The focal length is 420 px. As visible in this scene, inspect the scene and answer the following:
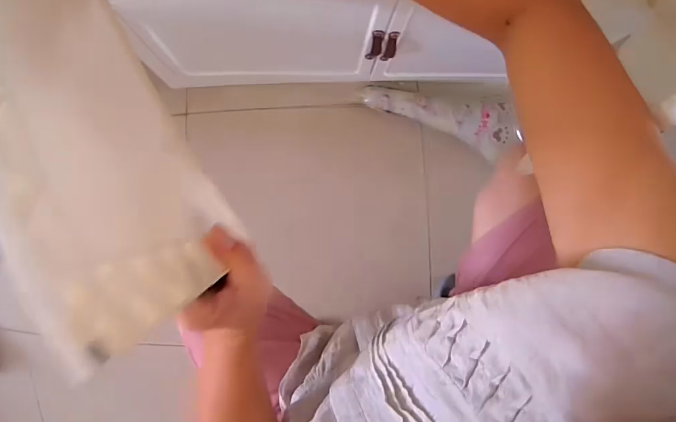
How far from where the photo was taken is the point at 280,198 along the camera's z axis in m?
0.865

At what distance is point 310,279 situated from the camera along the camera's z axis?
863 millimetres

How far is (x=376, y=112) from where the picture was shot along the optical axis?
849 mm

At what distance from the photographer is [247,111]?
846mm

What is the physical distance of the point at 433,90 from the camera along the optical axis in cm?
84.0

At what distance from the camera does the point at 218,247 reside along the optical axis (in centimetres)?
23.9

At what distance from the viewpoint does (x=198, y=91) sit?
0.835 meters

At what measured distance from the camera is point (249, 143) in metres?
0.850

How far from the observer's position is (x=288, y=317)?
0.569m
